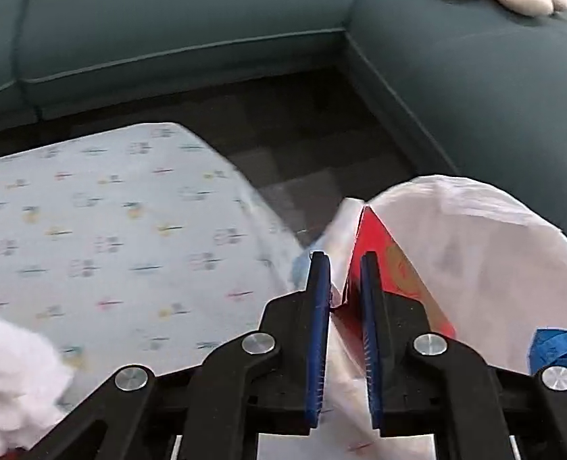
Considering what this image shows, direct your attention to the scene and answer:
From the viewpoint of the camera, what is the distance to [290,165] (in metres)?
1.01

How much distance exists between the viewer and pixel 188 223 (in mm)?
338

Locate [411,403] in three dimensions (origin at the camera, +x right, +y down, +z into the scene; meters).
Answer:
(0.022, 0.032, 0.068)

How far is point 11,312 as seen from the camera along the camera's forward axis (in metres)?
0.27

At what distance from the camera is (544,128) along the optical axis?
53.4 centimetres

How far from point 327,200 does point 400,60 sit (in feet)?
1.23

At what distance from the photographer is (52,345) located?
0.26m

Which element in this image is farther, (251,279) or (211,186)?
(211,186)

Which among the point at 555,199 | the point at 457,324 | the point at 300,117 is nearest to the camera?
the point at 457,324

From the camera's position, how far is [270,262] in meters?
0.33

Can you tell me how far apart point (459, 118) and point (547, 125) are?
0.15m

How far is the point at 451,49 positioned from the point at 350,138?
0.47 metres

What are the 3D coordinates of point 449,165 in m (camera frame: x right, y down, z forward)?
(0.268, -0.100, 0.629)

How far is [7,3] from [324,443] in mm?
892

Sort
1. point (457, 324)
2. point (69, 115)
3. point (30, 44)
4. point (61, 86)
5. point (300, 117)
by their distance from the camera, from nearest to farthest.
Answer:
point (457, 324)
point (30, 44)
point (61, 86)
point (69, 115)
point (300, 117)

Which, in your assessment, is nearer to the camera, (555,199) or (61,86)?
(555,199)

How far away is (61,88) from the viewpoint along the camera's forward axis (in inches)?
26.30

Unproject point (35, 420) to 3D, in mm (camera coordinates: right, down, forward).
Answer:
(-159, 126, 209)

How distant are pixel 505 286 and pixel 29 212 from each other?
464 millimetres

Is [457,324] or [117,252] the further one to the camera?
[457,324]

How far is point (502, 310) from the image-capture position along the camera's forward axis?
0.40 metres

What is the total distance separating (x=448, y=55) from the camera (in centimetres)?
63.5

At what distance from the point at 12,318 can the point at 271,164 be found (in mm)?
794
